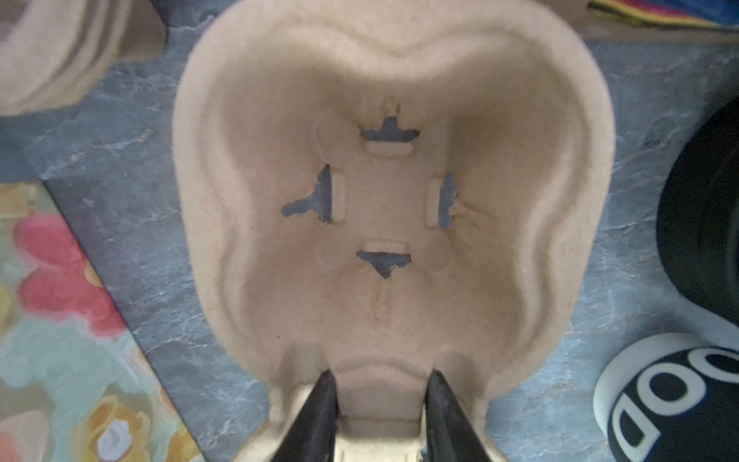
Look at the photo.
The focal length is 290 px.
Prompt: I'd like the distance from the camera to the spot at pixel (44, 273).
a. 206 millimeters
b. 63 millimeters
c. 35 millimeters
d. 114 millimeters
Response: d

Prompt: Please compare the spot at pixel (199, 140) and the spot at pixel (672, 358) and say which is nearer to the camera.
a. the spot at pixel (672, 358)
b. the spot at pixel (199, 140)
Response: b

Prompt: What's the as-the-crow-flies distance from the spot at pixel (721, 238) to the spot at pixel (605, 415)?
a. 740 millimeters
b. 84 millimeters
c. 173 millimeters
d. 358 millimeters
Response: b

Prompt: Hey, which is nearer the camera, the spot at pixel (721, 238) or the spot at pixel (605, 415)?
a. the spot at pixel (721, 238)
b. the spot at pixel (605, 415)
Response: a

Prompt: In this picture, how far from the camera is the spot at pixel (204, 292)?
a. 80 millimeters
b. 39 millimeters
Response: a

